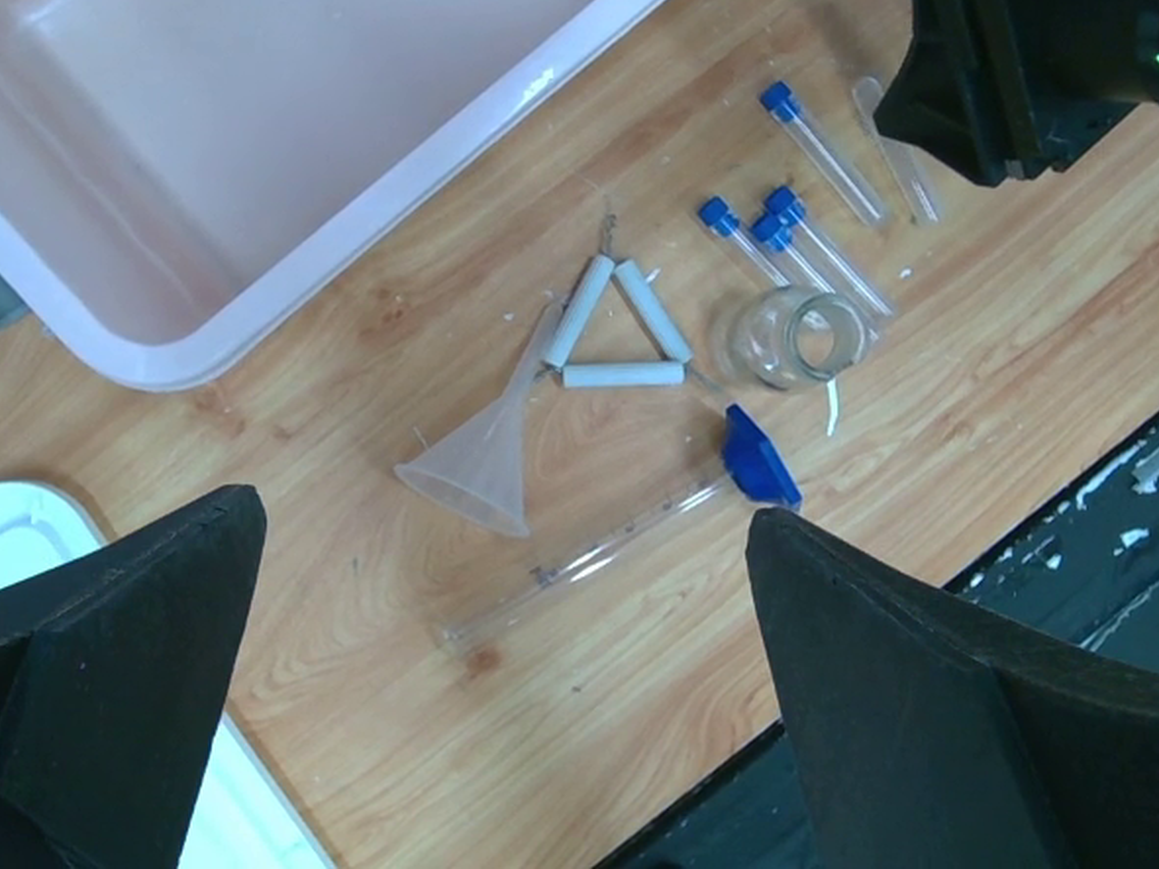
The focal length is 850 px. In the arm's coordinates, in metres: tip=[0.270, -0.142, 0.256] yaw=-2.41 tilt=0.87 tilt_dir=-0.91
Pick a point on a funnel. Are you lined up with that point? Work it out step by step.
Funnel: pixel (463, 471)
Going straight down, the gripper lands at: (466, 448)
Offset right in the picture ≈ -0.001 m
Offset up in the picture ≈ -0.009 m
Picture right, in the arm's axes = (cos(yaw), sin(yaw)) = (cos(-2.41), sin(-2.41)) = (-0.744, -0.668)
Picture up, in the arm's axes = (-sin(yaw), cos(yaw)) = (0.668, -0.744)
Move = offset right × picture right + offset up × picture up = -0.001 × (-0.744, -0.668) + (-0.009) × (0.668, -0.744) = (-0.005, 0.007) m
New position = tip + move = (0.270, -0.142) + (-0.005, 0.007) = (0.265, -0.135) m
Length of the move = √((-0.005)² + 0.007²) = 0.009 m
Lined up (within 0.02 m)? 0.009 < 0.02, so yes
